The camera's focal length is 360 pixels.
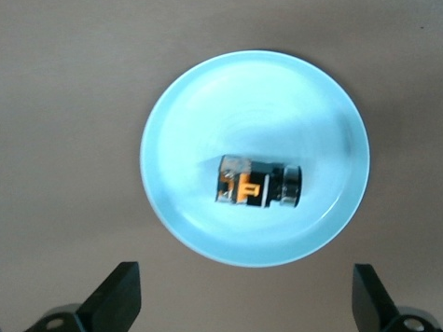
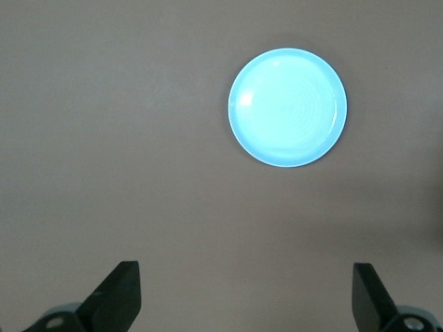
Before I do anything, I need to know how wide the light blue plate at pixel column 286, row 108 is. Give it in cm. 18.7 centimeters
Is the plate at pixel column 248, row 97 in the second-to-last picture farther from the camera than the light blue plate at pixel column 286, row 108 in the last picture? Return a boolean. False
